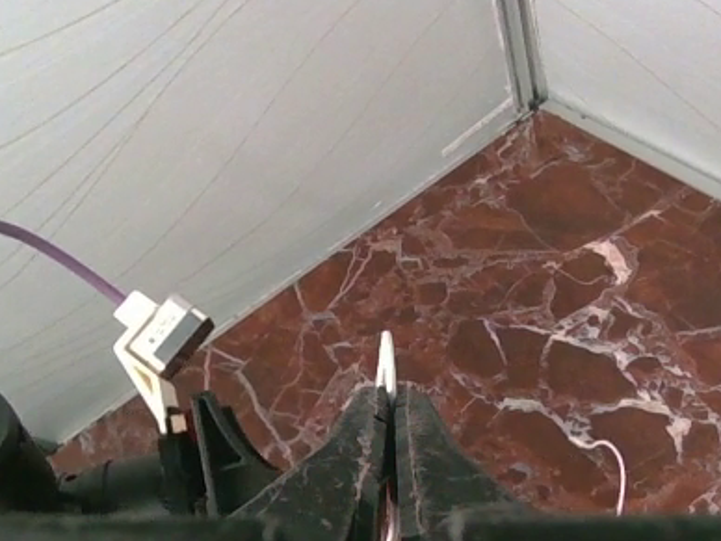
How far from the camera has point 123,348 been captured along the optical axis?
398 mm

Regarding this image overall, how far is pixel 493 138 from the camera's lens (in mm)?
901

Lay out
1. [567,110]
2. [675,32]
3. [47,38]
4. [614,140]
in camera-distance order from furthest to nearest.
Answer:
[567,110] > [614,140] > [675,32] > [47,38]

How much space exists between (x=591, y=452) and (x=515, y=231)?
26.8 cm

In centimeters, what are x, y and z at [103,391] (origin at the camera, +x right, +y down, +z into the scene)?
(-28.8, 13.6, 82.5)

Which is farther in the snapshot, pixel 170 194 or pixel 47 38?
pixel 170 194

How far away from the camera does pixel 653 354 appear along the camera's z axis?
61.5 centimetres

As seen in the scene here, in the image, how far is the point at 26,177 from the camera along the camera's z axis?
26.23 inches

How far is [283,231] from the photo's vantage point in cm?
84.6

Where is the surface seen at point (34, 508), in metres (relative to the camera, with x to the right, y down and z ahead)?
(-0.159, 0.116, 0.357)

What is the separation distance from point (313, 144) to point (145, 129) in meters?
0.18

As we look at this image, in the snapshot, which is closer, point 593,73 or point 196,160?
point 196,160

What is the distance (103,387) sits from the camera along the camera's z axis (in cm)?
82.2

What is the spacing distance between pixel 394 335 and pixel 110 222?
0.30 m

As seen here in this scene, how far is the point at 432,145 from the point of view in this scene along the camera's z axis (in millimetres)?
900

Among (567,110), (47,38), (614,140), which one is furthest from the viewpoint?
(567,110)

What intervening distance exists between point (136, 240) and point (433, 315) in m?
0.31

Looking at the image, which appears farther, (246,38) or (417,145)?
(417,145)

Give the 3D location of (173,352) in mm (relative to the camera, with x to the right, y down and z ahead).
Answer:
(-101, 45, 399)

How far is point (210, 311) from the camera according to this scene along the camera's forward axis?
2.762 feet

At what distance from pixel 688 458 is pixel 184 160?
0.53 m

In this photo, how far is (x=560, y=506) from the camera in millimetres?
554

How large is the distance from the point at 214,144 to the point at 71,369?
29.0 cm
